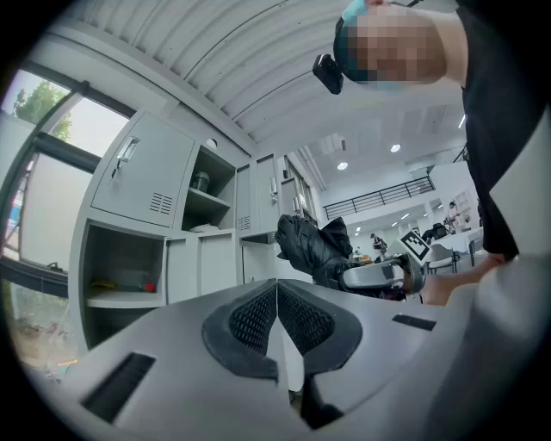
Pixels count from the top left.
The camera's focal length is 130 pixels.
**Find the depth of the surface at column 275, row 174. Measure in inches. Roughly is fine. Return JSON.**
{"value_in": 24}

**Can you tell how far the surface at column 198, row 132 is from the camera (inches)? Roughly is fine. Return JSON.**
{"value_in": 42}

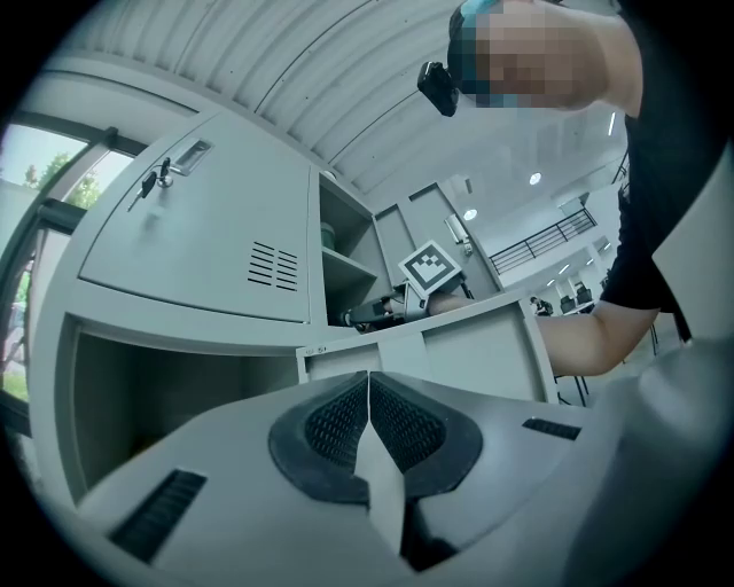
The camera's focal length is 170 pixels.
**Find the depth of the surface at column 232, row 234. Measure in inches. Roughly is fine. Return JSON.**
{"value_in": 7}

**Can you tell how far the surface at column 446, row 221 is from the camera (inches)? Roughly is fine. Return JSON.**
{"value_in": 18}

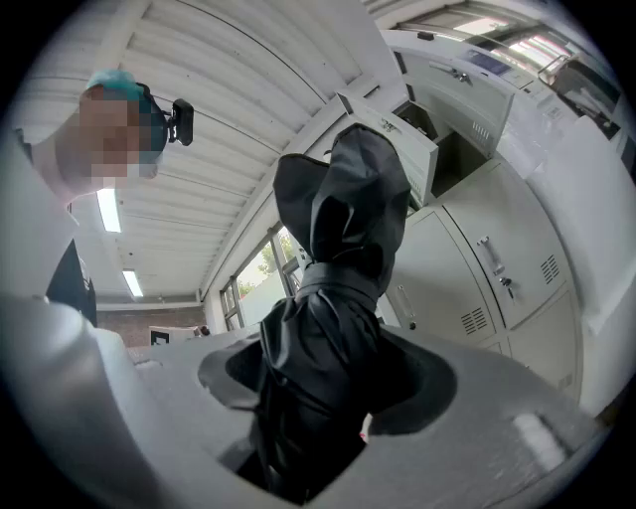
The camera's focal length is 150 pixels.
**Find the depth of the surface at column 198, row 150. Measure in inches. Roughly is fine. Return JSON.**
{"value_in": 42}

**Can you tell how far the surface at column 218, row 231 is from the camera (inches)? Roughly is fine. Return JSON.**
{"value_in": 82}

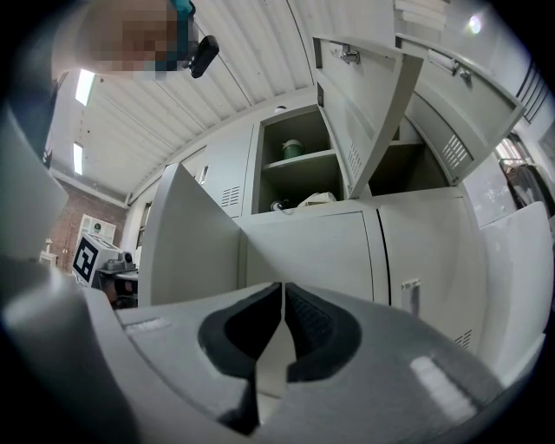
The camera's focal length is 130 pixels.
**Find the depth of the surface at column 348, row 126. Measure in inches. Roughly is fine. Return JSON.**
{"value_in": 9}

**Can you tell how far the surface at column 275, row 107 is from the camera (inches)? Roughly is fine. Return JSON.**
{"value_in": 42}

